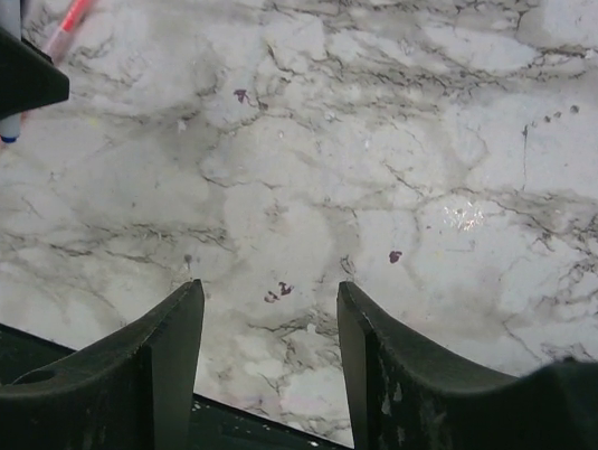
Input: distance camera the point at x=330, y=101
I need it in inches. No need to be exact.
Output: 12 in
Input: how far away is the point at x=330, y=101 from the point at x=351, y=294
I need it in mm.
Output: 200 mm
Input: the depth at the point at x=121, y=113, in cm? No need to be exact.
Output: 30 cm
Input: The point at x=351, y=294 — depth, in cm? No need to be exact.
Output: 13 cm
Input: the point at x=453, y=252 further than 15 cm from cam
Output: Yes
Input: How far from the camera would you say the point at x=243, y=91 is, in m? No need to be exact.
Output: 0.30 m
